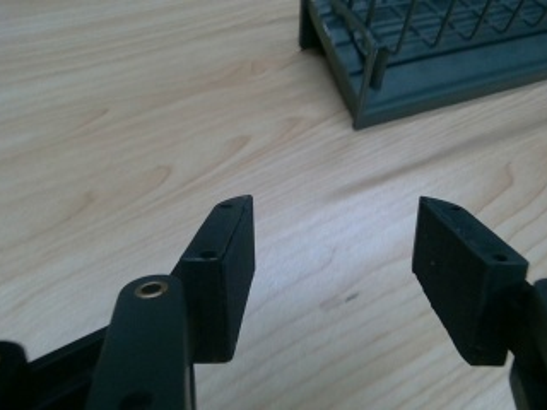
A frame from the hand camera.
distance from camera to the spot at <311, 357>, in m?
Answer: 0.159 metres
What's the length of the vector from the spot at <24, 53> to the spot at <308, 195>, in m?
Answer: 0.227 metres
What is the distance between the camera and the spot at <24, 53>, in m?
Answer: 0.271 metres
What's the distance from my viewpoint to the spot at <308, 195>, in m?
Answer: 0.207 metres
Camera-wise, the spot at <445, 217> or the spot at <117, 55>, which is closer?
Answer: the spot at <445, 217>
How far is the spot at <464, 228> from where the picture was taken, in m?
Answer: 0.082 metres
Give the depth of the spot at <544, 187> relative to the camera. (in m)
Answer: 0.212 metres
